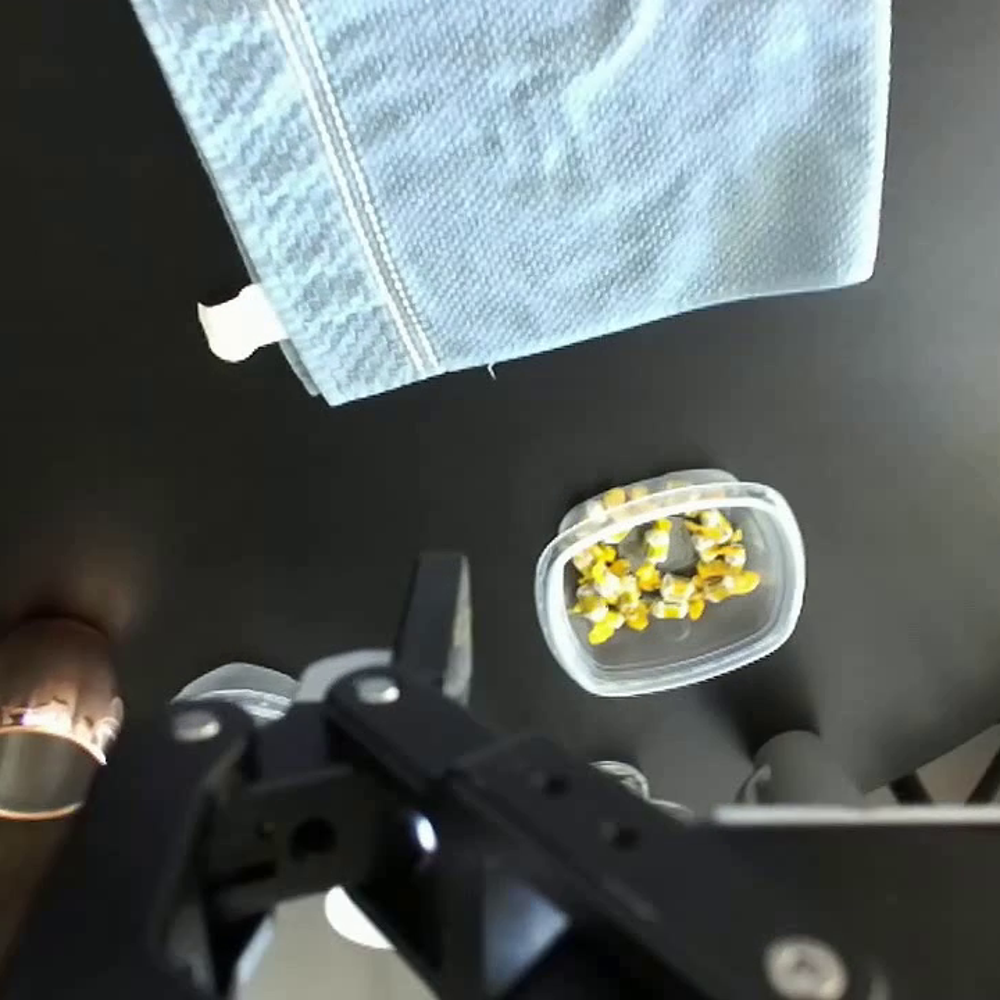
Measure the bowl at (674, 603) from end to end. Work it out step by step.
True span ≈ 18.9 cm
Edges: (539, 614), (801, 548)
Span in pixels = sqrt((801 - 539)^2 + (614 - 548)^2) = 270 px
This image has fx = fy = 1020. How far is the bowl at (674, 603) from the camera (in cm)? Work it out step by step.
Depth = focal length * true span / span in pixels = 1020 * 18.9 / 270 = 71.4 cm
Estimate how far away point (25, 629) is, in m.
0.671
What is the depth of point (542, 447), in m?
0.660
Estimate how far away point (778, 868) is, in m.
0.088
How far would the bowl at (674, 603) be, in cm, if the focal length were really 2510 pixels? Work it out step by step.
Depth = focal length * true span / span in pixels = 2510 * 18.9 / 270 = 175.7 cm
